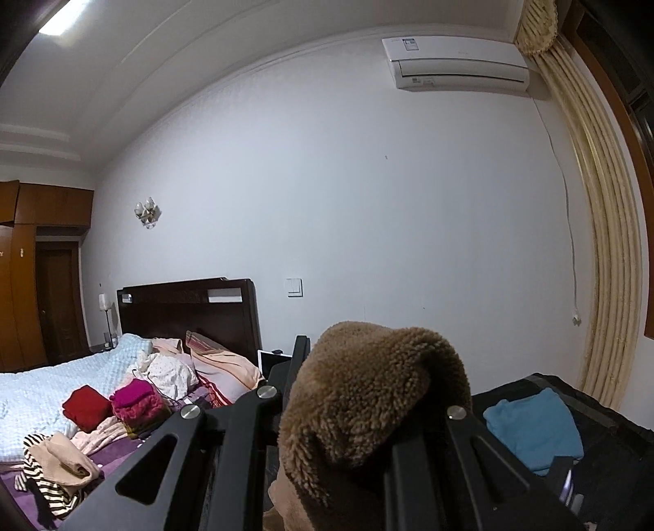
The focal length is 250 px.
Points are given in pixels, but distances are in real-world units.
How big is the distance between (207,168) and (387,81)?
1272 mm

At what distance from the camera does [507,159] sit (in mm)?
901

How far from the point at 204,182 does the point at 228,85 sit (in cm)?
85.7

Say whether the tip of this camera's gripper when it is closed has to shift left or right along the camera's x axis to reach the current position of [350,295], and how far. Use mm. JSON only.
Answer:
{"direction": "right", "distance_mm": 133}

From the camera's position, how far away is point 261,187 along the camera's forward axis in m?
1.322

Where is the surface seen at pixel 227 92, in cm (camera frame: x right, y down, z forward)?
(-71.9, -142.2, 142.0)

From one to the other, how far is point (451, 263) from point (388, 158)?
1.916ft

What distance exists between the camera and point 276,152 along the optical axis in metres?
1.286

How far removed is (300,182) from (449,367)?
4.264 feet

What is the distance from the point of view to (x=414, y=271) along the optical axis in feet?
3.581

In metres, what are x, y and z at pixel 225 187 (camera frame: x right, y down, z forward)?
(-0.602, -0.566, 1.408)

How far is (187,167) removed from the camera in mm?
1529

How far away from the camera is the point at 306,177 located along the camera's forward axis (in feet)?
4.051

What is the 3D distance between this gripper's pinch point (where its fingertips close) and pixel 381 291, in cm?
104.9

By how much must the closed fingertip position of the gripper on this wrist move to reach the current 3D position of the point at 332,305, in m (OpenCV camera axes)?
(0.053, 0.094, 1.086)

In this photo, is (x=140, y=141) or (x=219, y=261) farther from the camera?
(x=140, y=141)

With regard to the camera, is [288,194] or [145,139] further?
[145,139]

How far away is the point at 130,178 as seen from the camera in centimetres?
184.3

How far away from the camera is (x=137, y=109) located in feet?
4.907

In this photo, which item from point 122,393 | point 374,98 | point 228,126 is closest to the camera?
point 122,393

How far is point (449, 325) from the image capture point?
104.6 cm

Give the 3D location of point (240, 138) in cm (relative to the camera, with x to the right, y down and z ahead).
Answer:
(-52.1, -89.8, 137.0)

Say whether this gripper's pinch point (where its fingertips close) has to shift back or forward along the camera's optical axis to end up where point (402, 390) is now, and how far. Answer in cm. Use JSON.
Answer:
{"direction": "back", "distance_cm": 6.9}

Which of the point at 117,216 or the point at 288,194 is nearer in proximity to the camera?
the point at 288,194

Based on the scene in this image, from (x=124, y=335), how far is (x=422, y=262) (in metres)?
2.087

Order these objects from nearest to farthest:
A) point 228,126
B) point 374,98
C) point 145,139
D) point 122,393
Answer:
point 122,393 → point 374,98 → point 228,126 → point 145,139

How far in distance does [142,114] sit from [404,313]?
2.845 metres
